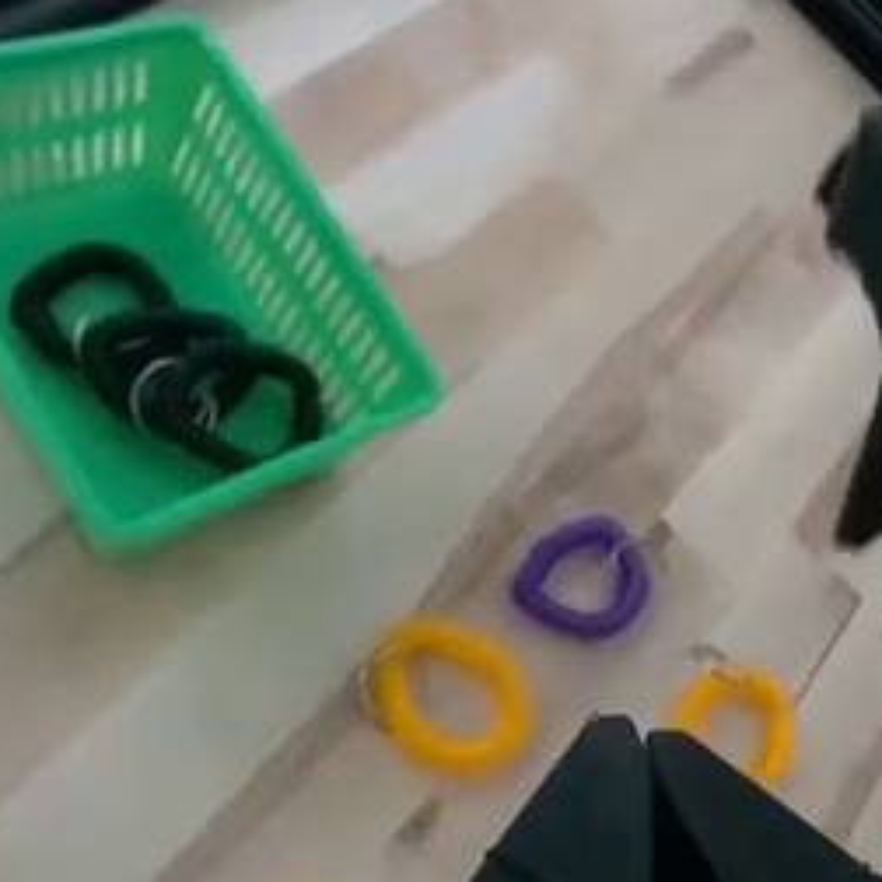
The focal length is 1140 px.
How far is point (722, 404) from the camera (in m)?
0.477
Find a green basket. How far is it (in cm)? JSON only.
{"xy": [64, 141], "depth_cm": 36.3}
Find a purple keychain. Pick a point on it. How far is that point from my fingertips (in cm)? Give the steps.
Where the fingertips would meet: at (657, 776), depth ≈ 11.0 cm
Purple keychain: at (593, 533), depth ≈ 41.7 cm
Forward = object depth - fingertip depth = 41.7 - 11.0 = 30.7 cm
Right of the fingertips ≈ 0.5 cm
Down from the fingertips ≈ -3.5 cm
Total distance = √(forward² + right² + down²) = √(30.7² + 0.5² + (-3.5)²) = 30.9 cm
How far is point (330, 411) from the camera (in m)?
0.385
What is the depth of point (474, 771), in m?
0.366
